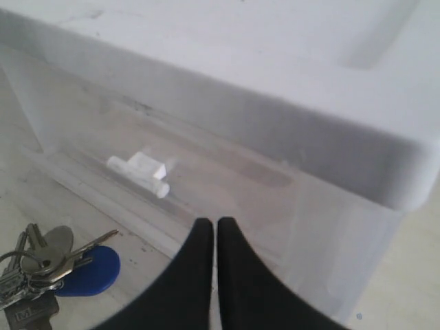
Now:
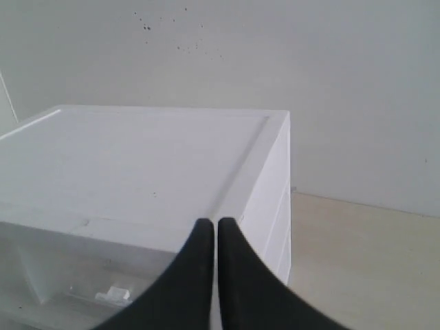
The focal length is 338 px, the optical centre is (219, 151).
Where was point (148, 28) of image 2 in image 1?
out of view
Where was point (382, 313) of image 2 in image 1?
out of view
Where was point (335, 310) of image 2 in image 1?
[438, 245]
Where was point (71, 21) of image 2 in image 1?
out of view
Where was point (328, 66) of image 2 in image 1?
out of view
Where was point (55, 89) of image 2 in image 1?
out of view
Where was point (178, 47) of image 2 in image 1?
out of view
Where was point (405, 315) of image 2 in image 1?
out of view
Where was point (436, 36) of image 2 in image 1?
out of view
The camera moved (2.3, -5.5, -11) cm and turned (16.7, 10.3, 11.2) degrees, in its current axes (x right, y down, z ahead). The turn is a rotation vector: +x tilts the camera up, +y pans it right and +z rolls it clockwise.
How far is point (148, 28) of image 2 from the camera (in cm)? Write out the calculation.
Same point in image 1: out of view, so can't triangulate
Estimated depth ≈ 65.1 cm
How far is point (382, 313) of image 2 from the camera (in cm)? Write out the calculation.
Same point in image 1: out of view, so can't triangulate
Estimated depth ≈ 41.8 cm
